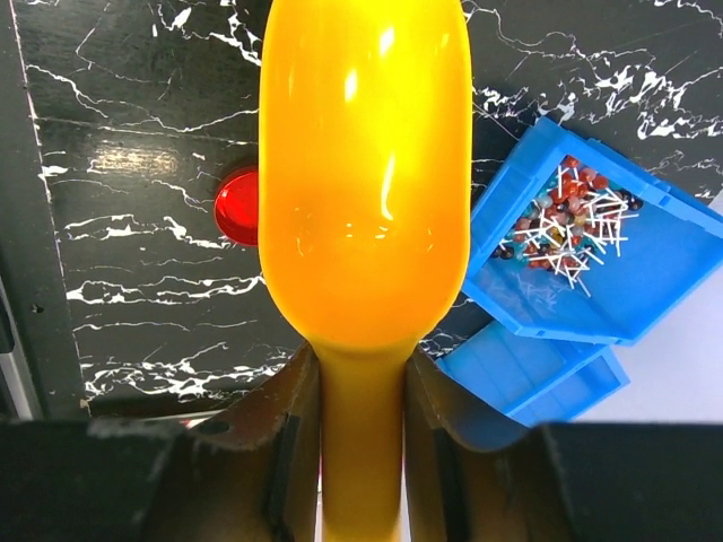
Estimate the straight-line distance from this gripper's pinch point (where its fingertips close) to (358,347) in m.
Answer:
0.04

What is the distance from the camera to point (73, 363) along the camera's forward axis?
38.0cm

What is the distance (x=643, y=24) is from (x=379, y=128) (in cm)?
36.4

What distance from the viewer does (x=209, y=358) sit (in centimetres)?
43.2

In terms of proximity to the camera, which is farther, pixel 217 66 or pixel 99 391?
pixel 99 391

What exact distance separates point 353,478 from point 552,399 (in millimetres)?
556

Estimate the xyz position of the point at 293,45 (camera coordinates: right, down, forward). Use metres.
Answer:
(-0.018, -0.056, 0.107)

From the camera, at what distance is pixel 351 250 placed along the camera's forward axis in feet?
0.36

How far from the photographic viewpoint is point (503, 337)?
541 millimetres

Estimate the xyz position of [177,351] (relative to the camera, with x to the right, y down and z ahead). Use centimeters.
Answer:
(-17.6, 7.1, 41.1)

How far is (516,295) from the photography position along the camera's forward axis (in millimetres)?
420

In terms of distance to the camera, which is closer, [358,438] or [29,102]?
[358,438]

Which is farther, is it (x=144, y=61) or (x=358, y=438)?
(x=144, y=61)

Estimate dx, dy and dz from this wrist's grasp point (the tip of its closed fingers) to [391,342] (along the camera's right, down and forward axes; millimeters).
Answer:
(8, -2, -37)

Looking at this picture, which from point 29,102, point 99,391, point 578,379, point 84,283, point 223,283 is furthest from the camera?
point 578,379

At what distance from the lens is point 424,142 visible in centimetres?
11.0

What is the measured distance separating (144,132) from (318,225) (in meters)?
0.22

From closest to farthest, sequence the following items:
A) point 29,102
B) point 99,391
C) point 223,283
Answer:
1. point 29,102
2. point 223,283
3. point 99,391

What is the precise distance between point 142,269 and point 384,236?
290mm

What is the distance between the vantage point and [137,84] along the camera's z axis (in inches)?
10.11

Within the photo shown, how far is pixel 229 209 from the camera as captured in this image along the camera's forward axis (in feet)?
1.07

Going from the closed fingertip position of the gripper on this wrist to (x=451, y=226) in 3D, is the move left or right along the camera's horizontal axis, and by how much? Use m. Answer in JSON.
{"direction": "right", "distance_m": 0.024}

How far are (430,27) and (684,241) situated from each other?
0.46 metres

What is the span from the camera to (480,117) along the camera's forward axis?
1.160 ft

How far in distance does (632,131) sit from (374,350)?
432 millimetres

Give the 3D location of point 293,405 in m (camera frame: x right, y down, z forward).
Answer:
(-0.015, 0.026, 0.089)

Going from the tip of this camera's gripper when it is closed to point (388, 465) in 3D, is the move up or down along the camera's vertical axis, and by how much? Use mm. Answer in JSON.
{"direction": "down", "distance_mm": 32}
